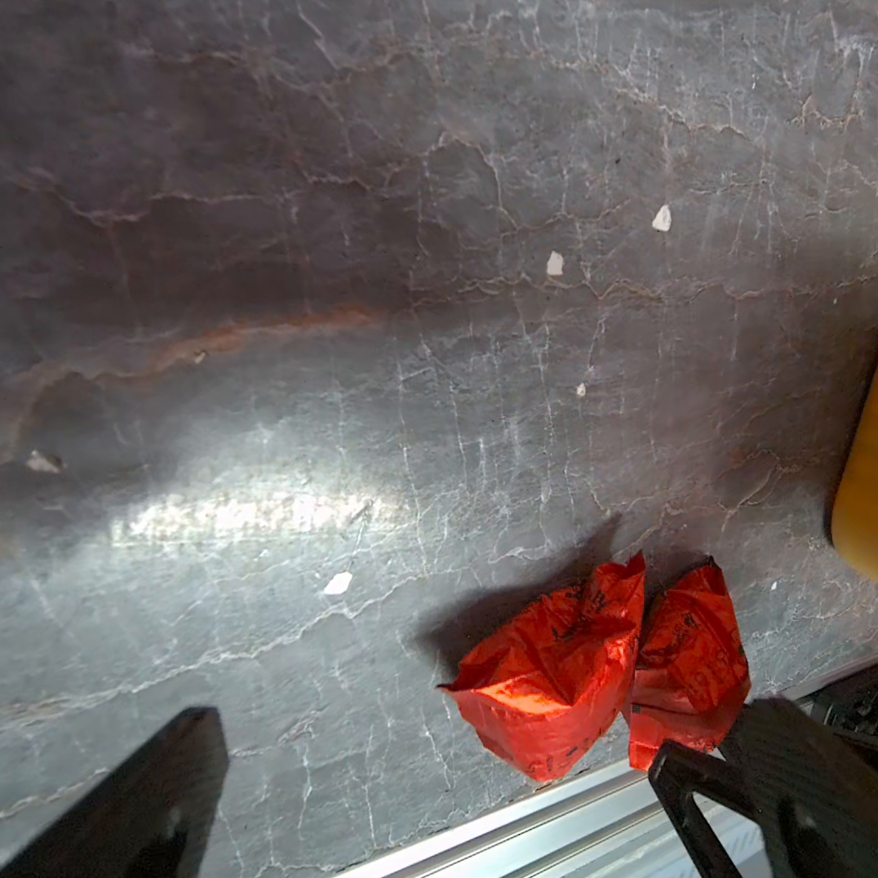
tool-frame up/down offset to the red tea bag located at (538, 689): down 66 millimeters
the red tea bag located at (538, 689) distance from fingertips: 90 millimeters
